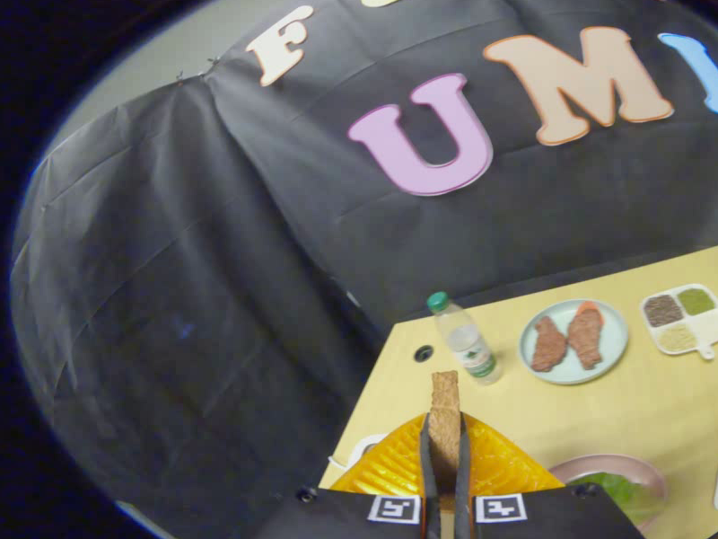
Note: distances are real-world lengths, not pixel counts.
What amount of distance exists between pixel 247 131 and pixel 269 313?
624mm

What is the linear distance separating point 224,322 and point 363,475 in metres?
0.69

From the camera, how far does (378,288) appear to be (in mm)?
886

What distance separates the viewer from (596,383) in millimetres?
308

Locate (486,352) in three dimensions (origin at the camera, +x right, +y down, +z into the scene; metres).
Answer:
(0.208, 0.158, 0.436)

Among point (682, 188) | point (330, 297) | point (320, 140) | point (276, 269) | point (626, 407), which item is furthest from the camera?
point (330, 297)

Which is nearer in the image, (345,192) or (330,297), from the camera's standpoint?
(345,192)

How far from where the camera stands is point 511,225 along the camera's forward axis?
1.992 ft

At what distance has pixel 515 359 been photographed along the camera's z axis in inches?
18.24

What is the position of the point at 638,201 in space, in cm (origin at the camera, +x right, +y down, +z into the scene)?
(57.6, -20.0, 40.6)

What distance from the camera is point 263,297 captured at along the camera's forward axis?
0.76 metres

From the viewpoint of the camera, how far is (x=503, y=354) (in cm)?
49.4

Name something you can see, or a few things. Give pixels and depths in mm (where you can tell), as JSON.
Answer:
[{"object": "orange ribbed toaster", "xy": [398, 472], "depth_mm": 80}, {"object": "small water bottle", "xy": [468, 340]}, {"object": "pinkish plate", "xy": [622, 468], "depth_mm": 154}, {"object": "yellow table", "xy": [675, 405], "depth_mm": 173}]

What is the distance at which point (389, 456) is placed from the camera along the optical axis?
0.09 m

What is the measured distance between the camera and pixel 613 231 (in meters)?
0.48

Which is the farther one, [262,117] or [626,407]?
[262,117]

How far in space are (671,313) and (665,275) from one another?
155 millimetres

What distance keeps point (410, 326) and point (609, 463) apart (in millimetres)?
635
